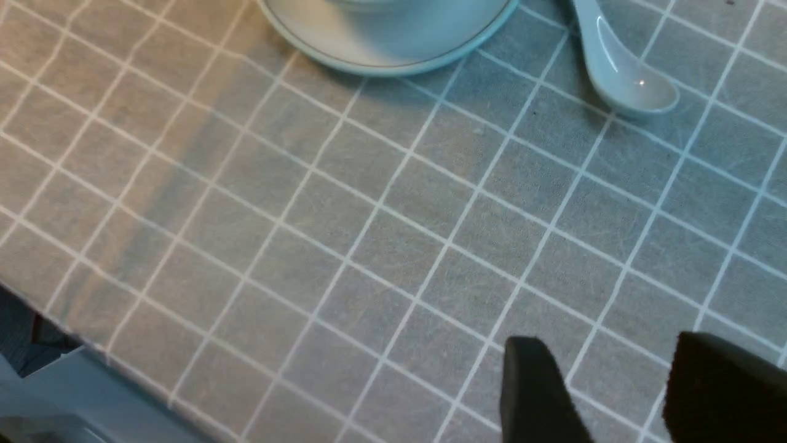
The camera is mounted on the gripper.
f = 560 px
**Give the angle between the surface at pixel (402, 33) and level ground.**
6 deg.

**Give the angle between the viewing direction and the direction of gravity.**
12 deg.

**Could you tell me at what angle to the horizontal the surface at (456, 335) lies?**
0 deg.

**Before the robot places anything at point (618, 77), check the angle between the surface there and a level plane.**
17 deg.

